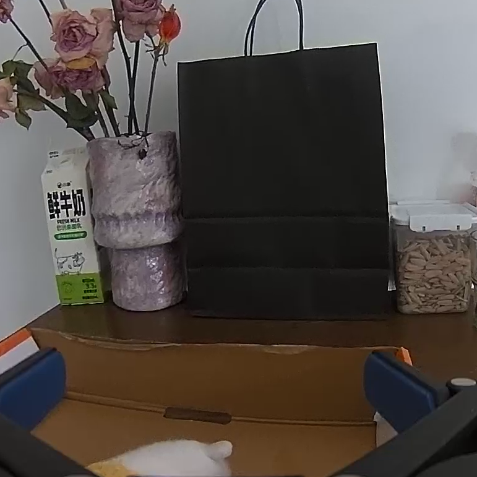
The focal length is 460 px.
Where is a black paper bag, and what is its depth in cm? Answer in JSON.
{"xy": [282, 135], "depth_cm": 53.1}
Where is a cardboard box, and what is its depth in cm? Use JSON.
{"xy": [292, 412], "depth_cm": 34.8}
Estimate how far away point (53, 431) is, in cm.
35.6
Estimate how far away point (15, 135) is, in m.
0.757
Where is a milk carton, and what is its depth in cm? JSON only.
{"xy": [65, 177], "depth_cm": 63.9}
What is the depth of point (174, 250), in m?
0.638
